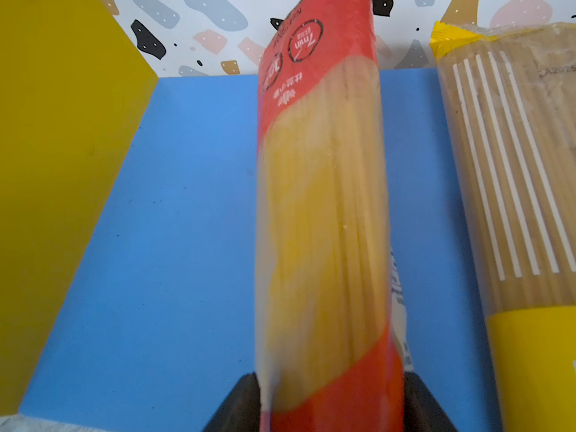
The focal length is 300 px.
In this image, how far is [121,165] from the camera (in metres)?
0.21

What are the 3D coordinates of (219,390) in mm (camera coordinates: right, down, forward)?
(-28, 69, 133)

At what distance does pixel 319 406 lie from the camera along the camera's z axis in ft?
0.25

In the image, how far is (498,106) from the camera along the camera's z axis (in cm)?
12.5

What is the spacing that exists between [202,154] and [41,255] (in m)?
0.09

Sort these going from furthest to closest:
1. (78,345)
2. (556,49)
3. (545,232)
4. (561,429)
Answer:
(78,345)
(556,49)
(545,232)
(561,429)

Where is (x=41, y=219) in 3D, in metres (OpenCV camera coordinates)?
(-0.117, 0.002, 0.168)

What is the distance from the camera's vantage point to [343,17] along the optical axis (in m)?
0.11

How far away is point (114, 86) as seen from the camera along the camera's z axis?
0.20 meters

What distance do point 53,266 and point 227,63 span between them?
30.1cm

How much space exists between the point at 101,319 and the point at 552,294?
19.6cm

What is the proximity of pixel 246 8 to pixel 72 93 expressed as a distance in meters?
0.22

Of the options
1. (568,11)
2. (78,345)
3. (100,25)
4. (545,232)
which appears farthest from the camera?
(568,11)

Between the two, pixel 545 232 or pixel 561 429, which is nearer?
pixel 561 429

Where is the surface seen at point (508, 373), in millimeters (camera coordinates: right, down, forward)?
(75, 50, 92)

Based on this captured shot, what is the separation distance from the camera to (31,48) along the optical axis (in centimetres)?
16.4

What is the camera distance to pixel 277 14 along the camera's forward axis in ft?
1.08

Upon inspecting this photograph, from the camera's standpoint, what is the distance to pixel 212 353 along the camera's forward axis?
14.1 cm

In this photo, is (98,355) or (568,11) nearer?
(98,355)

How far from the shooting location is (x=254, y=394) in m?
0.09

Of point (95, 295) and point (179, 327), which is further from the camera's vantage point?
point (95, 295)

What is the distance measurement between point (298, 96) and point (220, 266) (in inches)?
3.41

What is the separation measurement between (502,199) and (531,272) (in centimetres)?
2.8
